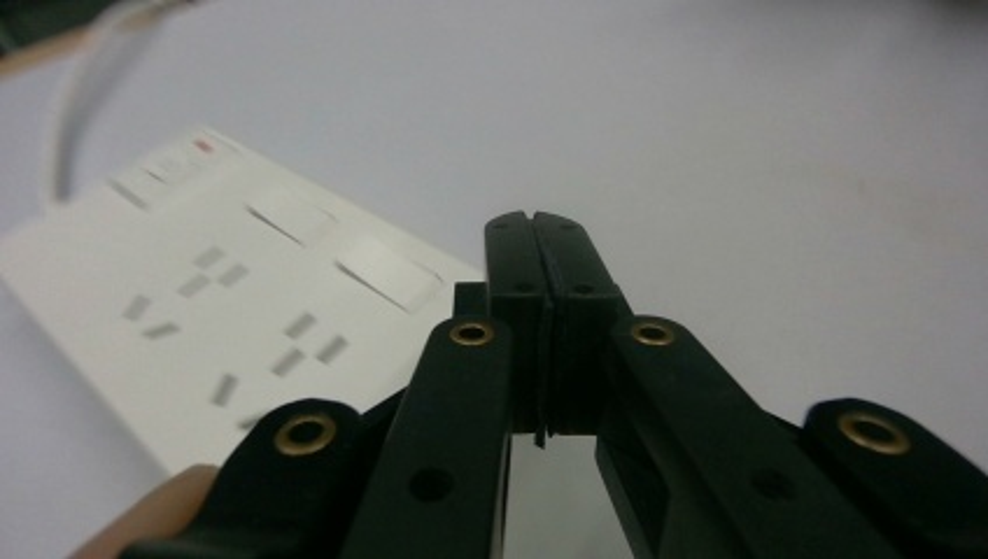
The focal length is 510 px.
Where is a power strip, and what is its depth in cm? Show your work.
Pixel: (231, 296)
Opposite edges: (102, 398), (337, 198)
Apparent size = sqrt((337 - 102)**2 + (398 - 198)**2) = 309 px
Real size ~ 8.3 cm
Distance = focal length * real size / apparent size = 510 * 8.3 / 309 = 13.7 cm
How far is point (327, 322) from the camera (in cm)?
13.3
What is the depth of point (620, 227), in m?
0.183
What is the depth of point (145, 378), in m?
0.126
